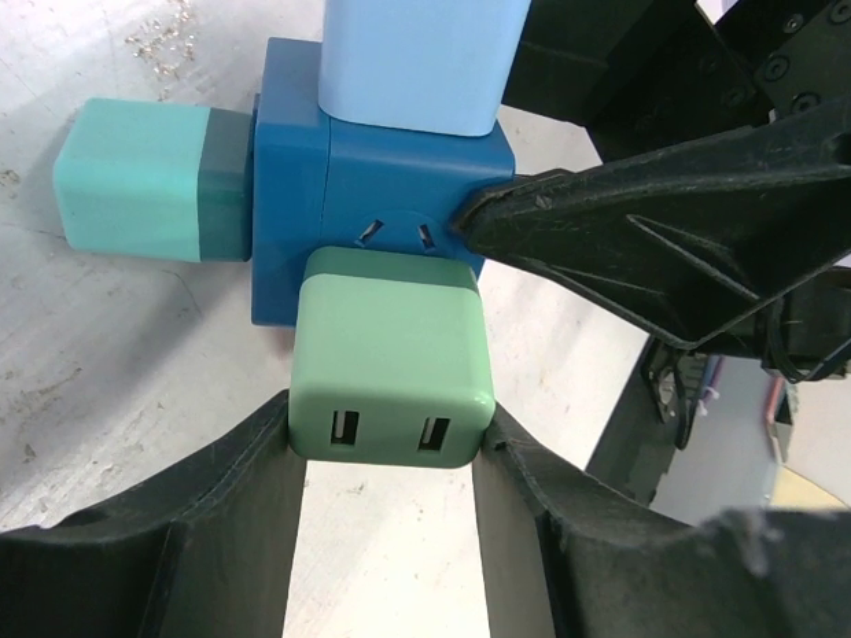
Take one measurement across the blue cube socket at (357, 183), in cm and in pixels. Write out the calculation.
True span ≈ 5.1 cm
Endpoints: (254, 181), (482, 187)
Span in the image = sqrt((482 - 254)^2 + (187 - 181)^2) = 228 px
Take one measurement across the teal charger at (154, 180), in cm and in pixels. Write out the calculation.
True span ≈ 4.0 cm
Endpoints: (149, 257), (159, 104)
Span in the image = sqrt((159 - 149)^2 + (257 - 104)^2) = 153 px
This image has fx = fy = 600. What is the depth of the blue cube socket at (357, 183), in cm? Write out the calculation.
Distance from the camera = focal length * true span / span in the image = 600 * 5.1 / 228 = 13.4 cm
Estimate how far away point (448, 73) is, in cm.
12.5
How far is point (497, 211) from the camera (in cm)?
13.3
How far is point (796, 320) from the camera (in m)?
0.44
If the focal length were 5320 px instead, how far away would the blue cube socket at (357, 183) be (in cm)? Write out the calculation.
Distance from the camera = focal length * true span / span in the image = 5320 * 5.1 / 228 = 119.0 cm
